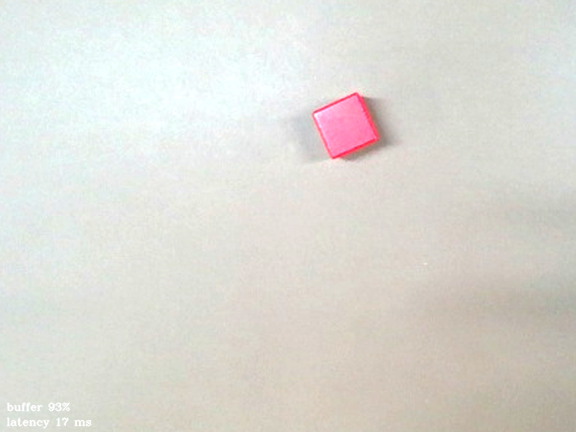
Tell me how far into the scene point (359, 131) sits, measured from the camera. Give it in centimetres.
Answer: 55.4 centimetres
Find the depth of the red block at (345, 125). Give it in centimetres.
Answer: 55.6 centimetres
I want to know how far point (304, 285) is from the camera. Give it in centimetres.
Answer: 63.8 centimetres
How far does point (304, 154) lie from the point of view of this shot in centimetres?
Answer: 61.9 centimetres
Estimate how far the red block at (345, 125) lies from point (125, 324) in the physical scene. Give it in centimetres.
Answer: 34.6 centimetres
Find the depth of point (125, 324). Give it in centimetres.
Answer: 67.9 centimetres
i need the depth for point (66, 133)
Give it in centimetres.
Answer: 65.8 centimetres
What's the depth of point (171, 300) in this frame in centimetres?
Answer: 66.6 centimetres
